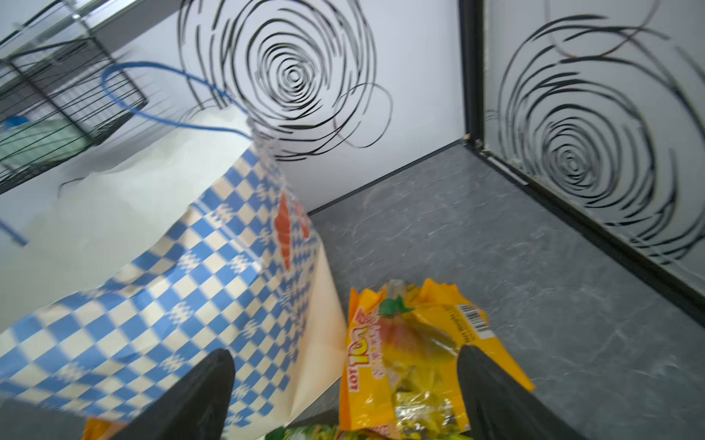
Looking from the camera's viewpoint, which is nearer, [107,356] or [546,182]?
[107,356]

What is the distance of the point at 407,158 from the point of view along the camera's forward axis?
0.559m

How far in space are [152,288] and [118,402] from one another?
87 mm

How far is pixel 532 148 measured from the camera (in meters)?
0.418

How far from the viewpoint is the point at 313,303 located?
11.89 inches

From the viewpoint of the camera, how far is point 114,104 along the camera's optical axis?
1.332 ft

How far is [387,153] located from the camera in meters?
0.547

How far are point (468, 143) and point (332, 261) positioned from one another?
0.381 meters

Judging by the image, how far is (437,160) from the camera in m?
0.508

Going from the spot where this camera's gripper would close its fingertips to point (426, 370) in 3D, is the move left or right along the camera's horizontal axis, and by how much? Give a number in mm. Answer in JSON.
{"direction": "right", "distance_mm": 74}

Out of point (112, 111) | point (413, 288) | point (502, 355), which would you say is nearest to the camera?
point (502, 355)

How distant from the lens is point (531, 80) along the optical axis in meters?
0.367

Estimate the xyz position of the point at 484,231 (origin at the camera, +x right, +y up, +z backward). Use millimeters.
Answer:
(203, -18, -358)

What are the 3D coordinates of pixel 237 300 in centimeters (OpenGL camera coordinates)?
(-7.3, -5.2, -16.9)

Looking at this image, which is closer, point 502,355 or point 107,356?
point 107,356

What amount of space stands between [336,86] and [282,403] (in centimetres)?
45.4

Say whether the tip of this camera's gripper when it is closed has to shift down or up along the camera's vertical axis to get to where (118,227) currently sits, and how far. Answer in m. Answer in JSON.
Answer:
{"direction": "up", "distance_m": 0.041}

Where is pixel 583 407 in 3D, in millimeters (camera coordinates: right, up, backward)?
(204, -151, -210)

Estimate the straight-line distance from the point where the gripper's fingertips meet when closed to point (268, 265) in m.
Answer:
0.106

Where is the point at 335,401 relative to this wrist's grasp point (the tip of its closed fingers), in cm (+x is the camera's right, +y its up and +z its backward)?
(-0.9, -14.8, -19.1)

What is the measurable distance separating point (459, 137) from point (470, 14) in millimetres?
212

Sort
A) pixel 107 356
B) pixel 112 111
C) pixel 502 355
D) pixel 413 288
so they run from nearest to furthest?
pixel 107 356
pixel 502 355
pixel 413 288
pixel 112 111

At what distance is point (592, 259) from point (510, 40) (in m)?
0.315

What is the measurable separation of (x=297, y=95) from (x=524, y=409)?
48.9 cm

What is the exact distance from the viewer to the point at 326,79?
0.448 metres

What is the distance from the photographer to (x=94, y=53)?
351 millimetres

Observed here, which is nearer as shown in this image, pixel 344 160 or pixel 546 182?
pixel 546 182
